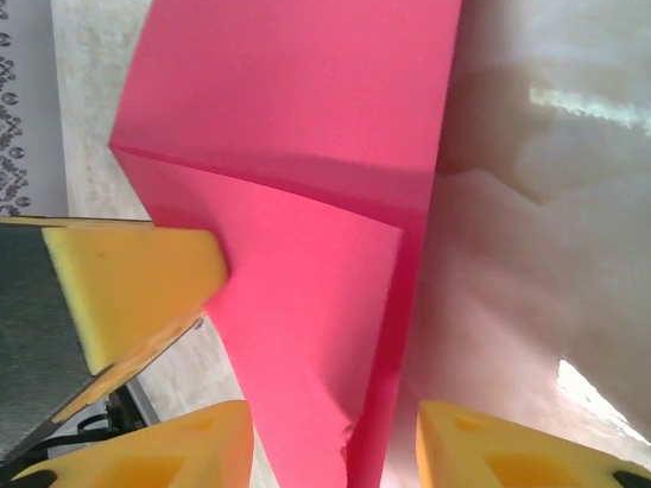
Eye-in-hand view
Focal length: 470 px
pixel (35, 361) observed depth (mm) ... 94
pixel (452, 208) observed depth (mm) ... 117
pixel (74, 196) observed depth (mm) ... 489
